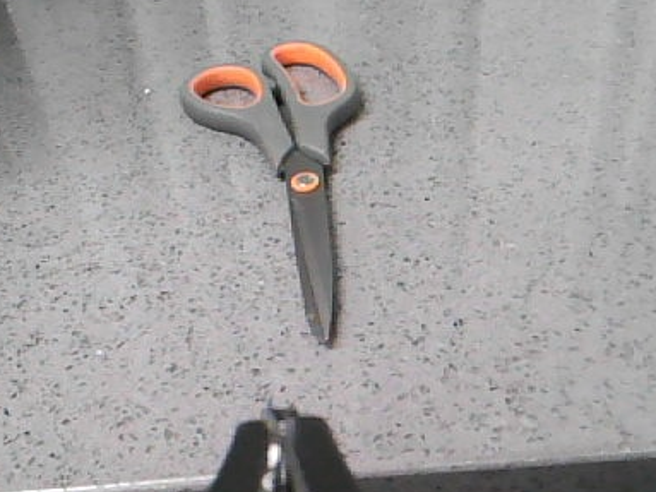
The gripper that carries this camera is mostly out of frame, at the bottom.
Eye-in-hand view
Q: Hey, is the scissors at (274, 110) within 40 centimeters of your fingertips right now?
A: yes
